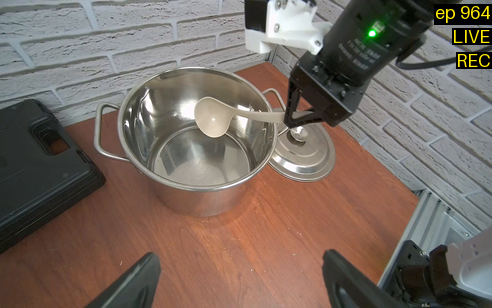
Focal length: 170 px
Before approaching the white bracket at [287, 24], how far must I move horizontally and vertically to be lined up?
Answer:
Jog 4.6 cm right and 12.2 cm up.
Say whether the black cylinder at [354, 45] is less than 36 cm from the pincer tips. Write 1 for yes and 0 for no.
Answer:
1
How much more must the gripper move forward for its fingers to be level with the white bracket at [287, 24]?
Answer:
Estimated 15.1 cm.
